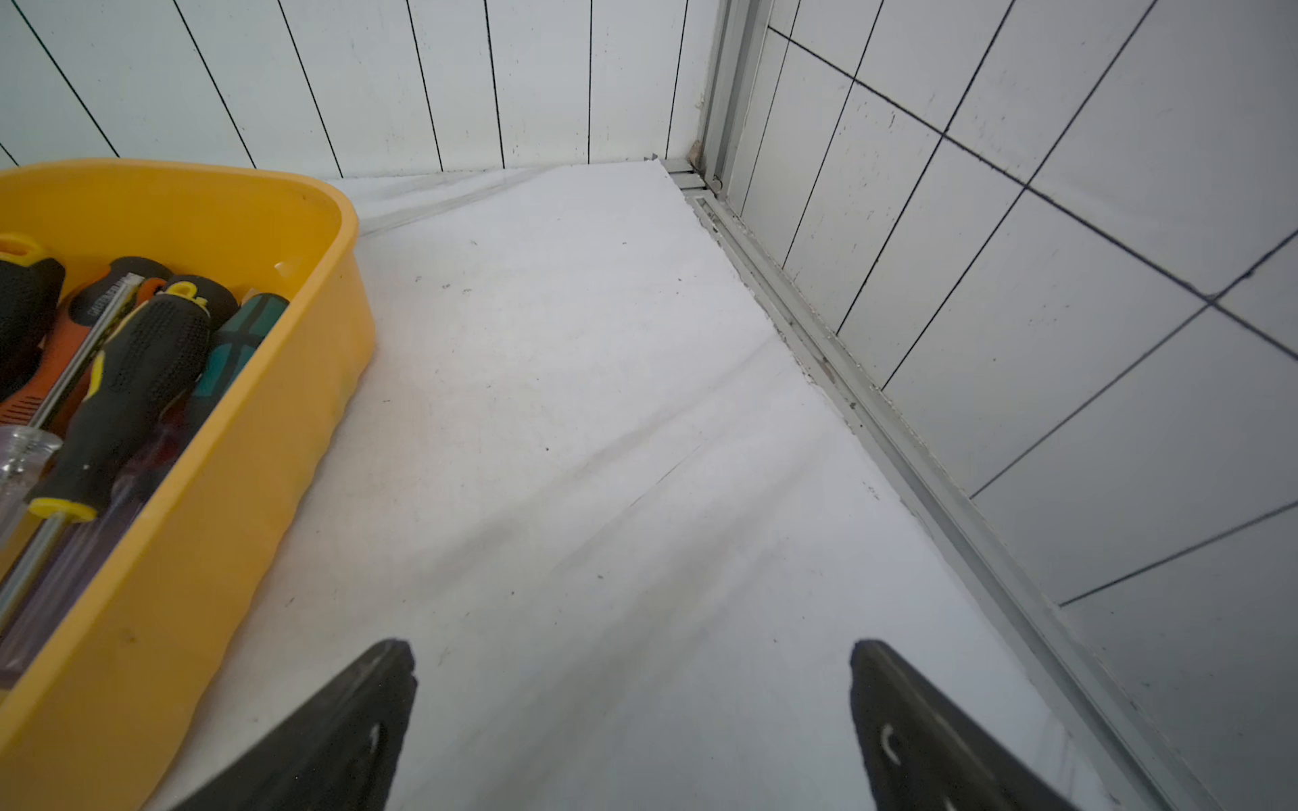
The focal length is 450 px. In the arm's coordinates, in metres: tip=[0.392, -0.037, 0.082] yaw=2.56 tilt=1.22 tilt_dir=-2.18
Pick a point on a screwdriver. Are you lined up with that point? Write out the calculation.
Screwdriver: pixel (146, 367)
Where the gripper would land if it went straight down: (617, 733)
Gap right in the picture ≈ -0.177 m
Gap up in the picture ≈ 0.093 m
Picture right, in the arm's axes = (cos(yaw), sin(yaw)) = (cos(2.56), sin(2.56)) = (-0.836, 0.549)
Picture up, in the arm's axes = (-sin(yaw), cos(yaw)) = (-0.549, -0.836)
Move = gap right × picture right + gap up × picture up = -0.177 × (-0.836, 0.549) + 0.093 × (-0.549, -0.836) = (0.097, -0.175) m
New position = tip + move = (0.392, -0.037) + (0.097, -0.175) = (0.489, -0.212) m
Length of the move = √(0.097² + (-0.175)²) = 0.200 m
Lined up (within 0.02 m)? 0.200 ≥ 0.02, so no
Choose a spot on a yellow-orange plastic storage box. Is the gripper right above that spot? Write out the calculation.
Yellow-orange plastic storage box: pixel (97, 714)
Where the gripper would land if it went straight down: (617, 733)
Gap right in the picture ≈ -0.115 m
Gap up in the picture ≈ -0.007 m, after correcting for the viewing angle (in raw pixels, the point is above the landing spot)
Picture right, in the arm's axes = (cos(yaw), sin(yaw)) = (cos(2.56), sin(2.56)) = (-0.836, 0.549)
Picture up, in the arm's axes = (-sin(yaw), cos(yaw)) = (-0.549, -0.836)
Move = gap right × picture right + gap up × picture up = -0.115 × (-0.836, 0.549) + (-0.007) × (-0.549, -0.836) = (0.100, -0.057) m
New position = tip + move = (0.392, -0.037) + (0.100, -0.057) = (0.492, -0.094) m
Length of the move = √(0.100² + (-0.057)²) = 0.115 m
Lined up (within 0.02 m)? 0.115 ≥ 0.02, so no
